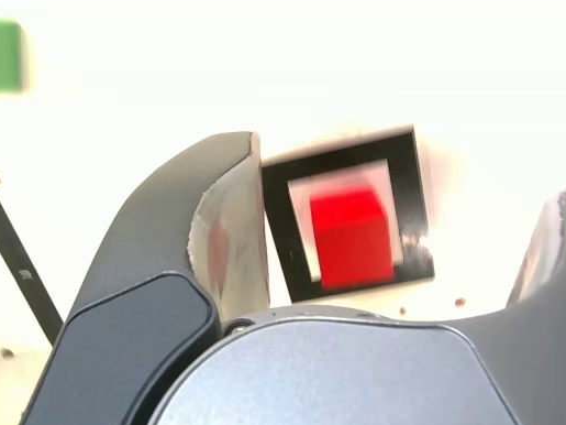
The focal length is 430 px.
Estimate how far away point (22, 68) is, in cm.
25.3
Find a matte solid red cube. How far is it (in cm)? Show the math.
Pixel: (350, 220)
Edges: (345, 190), (359, 284)
Apparent size = √((359 − 345)² + (284 − 190)²) = 95 px
Physical size ≈ 5.6 cm
Distance = focal length × physical size / apparent size = 430 × 5.6 / 95 = 25.3 cm
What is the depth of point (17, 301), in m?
0.314
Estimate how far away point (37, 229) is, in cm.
29.1
